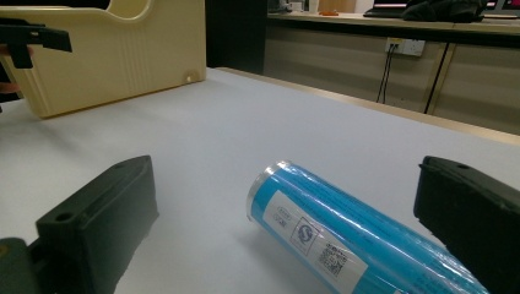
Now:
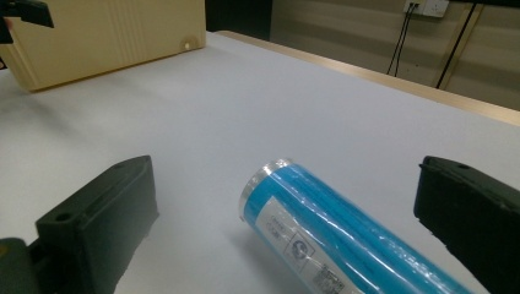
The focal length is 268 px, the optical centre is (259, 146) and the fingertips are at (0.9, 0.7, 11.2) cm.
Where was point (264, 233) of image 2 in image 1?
[271, 225]
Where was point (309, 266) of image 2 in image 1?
[315, 246]
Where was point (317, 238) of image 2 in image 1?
[320, 221]
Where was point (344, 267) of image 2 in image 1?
[346, 242]
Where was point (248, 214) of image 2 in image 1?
[255, 210]
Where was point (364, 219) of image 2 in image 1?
[363, 205]
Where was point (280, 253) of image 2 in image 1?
[287, 241]
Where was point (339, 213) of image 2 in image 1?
[339, 200]
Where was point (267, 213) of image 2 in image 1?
[274, 205]
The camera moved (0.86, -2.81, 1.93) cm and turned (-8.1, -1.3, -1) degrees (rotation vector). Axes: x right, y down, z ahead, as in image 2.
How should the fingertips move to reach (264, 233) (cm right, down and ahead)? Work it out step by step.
Match in image 1: (271, 225)
Lens distortion: small
Corrected for the turn = (271, 225) rotated by (8.1, 1.3, 1) degrees = (276, 186)
Disparity in y = 186 - 233 = -47 px
Pixels from centre = 186 - 146 = 40 px
Depth = (focal length × move down - pixels from centre × move ahead) / disparity = (268 × (-2.81) - 40 × 1.93) / (-47) = (-753.08 - 77.2) / (-47) = -830.28 / (-47) = 17.7 cm
Right of the camera = (x - centre x) × depth / focal length = (264 - 259) × 17.7 / 268 = 0.3 cm
Down from the camera = (y - centre y) × depth / focal length = (233 - 146) × 17.7 / 268 = 5.7 cm
Offset = (right, down, depth) - fingertips = (0.3, 5.7, 17.7) - (0.9, 0.7, 11.2) = (-0.6, 5.0, 6.5) cm
Would closing now pinch that exact spot? no
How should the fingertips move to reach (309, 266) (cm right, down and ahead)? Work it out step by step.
Match in image 1: (315, 246)
Lens distortion: small
Corrected for the turn = (315, 246) rotated by (8.1, 1.3, 1) degrees = (318, 206)
Disparity in y = 206 - 266 = -60 px
Pixels from centre = 206 - 146 = 60 px
Depth = (focal length × move down - pixels from centre × move ahead) / disparity = (268 × (-2.81) - 60 × 1.93) / (-60) = (-753.08 - 115.8) / (-60) = -868.88 / (-60) = 14.5 cm
Right of the camera = (x - centre x) × depth / focal length = (309 - 259) × 14.5 / 268 = 2.7 cm
Down from the camera = (y - centre y) × depth / focal length = (266 - 146) × 14.5 / 268 = 6.5 cm
Offset = (right, down, depth) - fingertips = (2.7, 6.5, 14.5) - (0.9, 0.7, 11.2) = (1.8, 5.8, 3.3) cm
Would closing now pinch that exact spot? no
